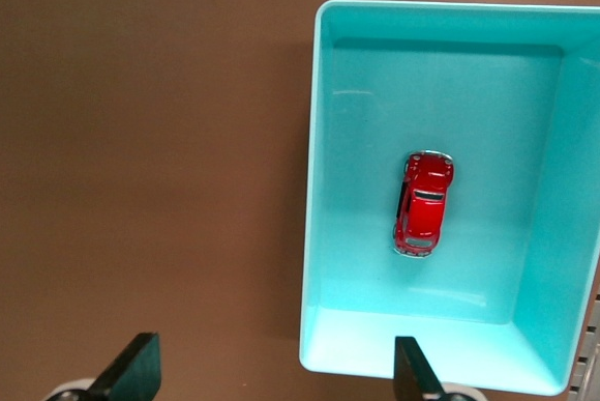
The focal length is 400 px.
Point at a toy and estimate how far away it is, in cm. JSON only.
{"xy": [421, 203], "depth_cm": 35.6}
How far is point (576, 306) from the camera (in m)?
0.319
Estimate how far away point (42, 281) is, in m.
0.460
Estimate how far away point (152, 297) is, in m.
0.458
